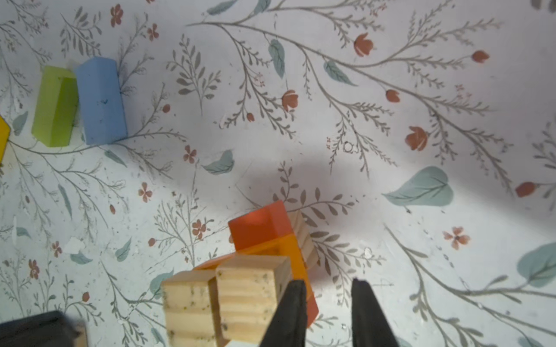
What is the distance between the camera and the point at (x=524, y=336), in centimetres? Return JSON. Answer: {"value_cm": 12.6}
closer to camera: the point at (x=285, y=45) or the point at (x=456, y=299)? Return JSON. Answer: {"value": "point at (x=456, y=299)"}
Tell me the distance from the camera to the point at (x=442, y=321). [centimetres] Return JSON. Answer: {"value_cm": 14.5}
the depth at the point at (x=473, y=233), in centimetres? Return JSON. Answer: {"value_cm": 13.1}
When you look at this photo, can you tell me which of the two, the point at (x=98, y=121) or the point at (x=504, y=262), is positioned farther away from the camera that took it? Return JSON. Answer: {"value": "point at (x=98, y=121)"}
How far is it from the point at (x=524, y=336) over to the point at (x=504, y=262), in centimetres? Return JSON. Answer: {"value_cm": 3.3}
